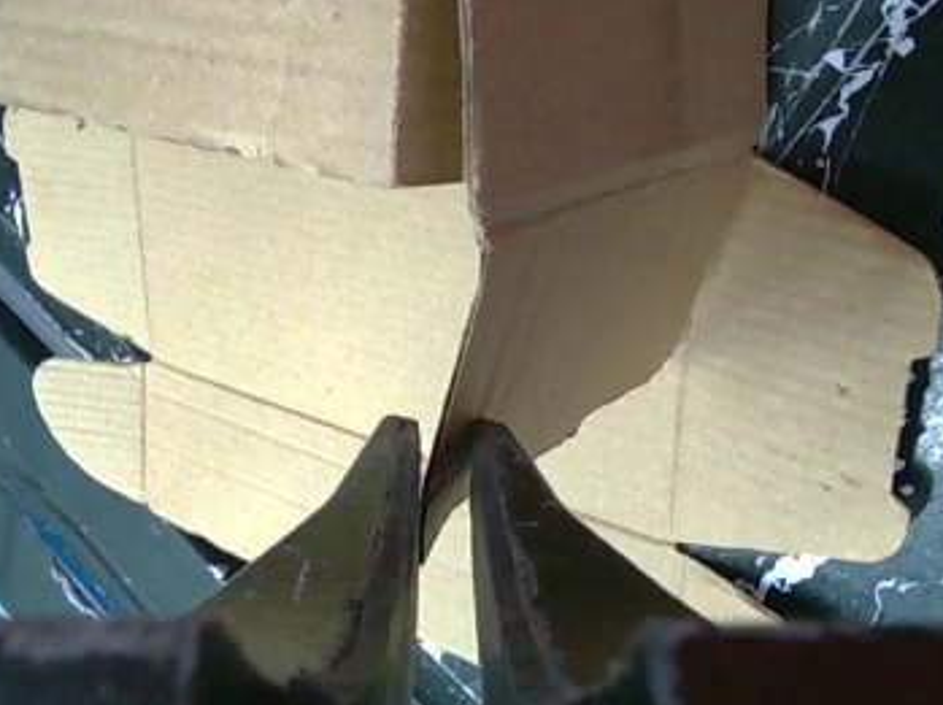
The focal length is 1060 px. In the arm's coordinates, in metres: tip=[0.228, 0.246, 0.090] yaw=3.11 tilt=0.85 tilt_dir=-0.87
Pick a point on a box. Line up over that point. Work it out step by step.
Box: at (371, 33)
Where the gripper would land: (600, 368)
Error right in the image ≈ 0.003 m
Error up in the image ≈ 0.056 m
Image right, in the arm's axes = (cos(yaw), sin(yaw)) = (cos(3.11), sin(3.11)) = (-1.000, 0.032)
Image up, in the arm's axes = (-sin(yaw), cos(yaw)) = (-0.032, -1.000)
Move = error right × image right + error up × image up = 0.003 × (-1.000, 0.032) + 0.056 × (-0.032, -1.000) = (-0.005, -0.056) m
Target = tip + move = (0.228, 0.246) + (-0.005, -0.056) = (0.223, 0.190) m
Distance to move = √((-0.005)² + (-0.056)²) = 0.056 m
Already lined up (within 0.02 m)? 0.056 ≥ 0.02, so no
